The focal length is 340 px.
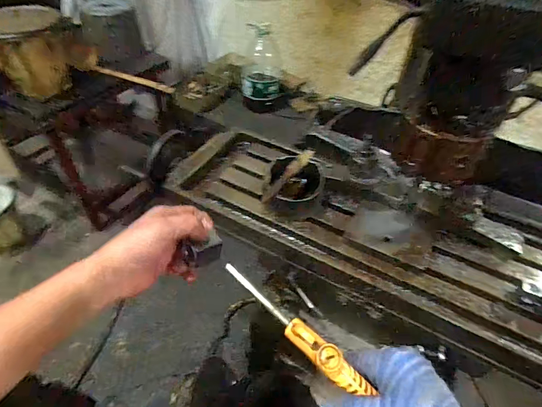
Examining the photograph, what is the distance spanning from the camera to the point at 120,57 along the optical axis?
1.47 metres

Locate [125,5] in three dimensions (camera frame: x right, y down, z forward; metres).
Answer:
(-0.604, -0.823, 1.432)

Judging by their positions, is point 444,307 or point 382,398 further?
point 444,307

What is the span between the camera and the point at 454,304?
506mm

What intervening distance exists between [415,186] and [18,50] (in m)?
1.32

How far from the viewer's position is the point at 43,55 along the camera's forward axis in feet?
3.98

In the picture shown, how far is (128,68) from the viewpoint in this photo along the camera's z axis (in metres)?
1.49

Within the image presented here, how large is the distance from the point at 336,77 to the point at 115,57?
102.7 centimetres

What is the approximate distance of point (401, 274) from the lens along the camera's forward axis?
538 mm

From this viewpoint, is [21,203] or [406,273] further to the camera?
[21,203]

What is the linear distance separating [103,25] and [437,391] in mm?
1660

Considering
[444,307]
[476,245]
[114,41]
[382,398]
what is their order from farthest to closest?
1. [114,41]
2. [476,245]
3. [444,307]
4. [382,398]

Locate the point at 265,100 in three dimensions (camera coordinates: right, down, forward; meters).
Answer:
(-0.025, -0.486, 1.617)

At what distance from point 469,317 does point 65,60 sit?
1.52 m

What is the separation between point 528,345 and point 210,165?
599mm

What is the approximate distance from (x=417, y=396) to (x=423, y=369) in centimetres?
2.6

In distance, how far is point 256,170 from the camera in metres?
0.70

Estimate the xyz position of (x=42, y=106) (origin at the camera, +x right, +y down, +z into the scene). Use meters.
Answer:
(-0.951, -0.402, 1.432)

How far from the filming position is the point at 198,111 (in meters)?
1.59

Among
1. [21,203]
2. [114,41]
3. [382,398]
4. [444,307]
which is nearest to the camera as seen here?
[382,398]

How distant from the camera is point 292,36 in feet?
5.58

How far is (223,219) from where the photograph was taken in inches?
24.76

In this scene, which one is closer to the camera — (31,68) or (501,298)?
(501,298)
